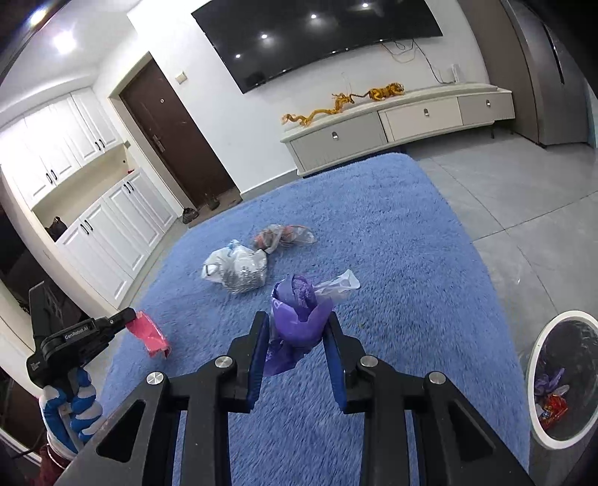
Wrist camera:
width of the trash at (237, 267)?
roughly 58 millimetres
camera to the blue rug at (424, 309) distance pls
roughly 158 millimetres
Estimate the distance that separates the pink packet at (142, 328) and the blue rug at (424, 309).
roughly 313 millimetres
